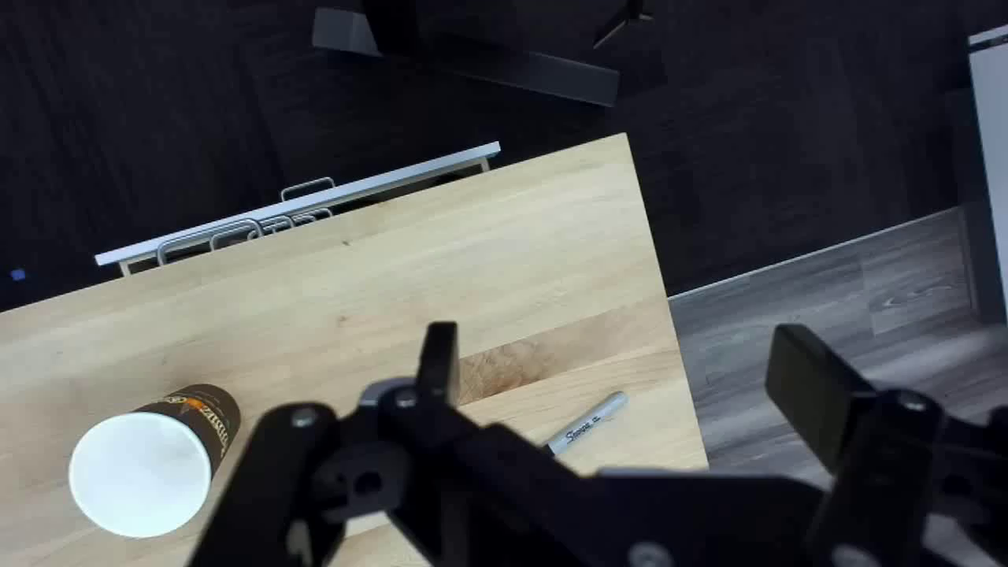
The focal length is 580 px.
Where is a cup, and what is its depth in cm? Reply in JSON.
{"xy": [211, 411], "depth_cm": 44.8}
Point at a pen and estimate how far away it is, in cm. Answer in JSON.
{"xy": [586, 423], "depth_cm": 53.5}
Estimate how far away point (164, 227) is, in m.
1.33
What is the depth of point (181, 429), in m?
0.39
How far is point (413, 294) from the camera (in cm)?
50.7
